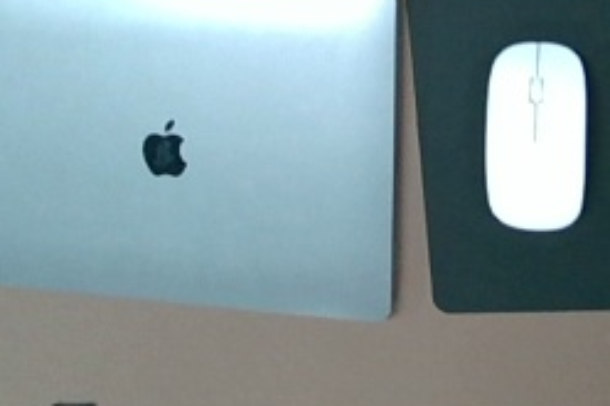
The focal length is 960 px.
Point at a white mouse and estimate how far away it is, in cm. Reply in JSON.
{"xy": [539, 75], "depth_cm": 55.4}
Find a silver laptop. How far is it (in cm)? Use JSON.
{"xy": [178, 141], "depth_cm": 61.1}
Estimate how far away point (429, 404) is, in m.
0.615
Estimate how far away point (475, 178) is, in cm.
58.9
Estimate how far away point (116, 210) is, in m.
0.626
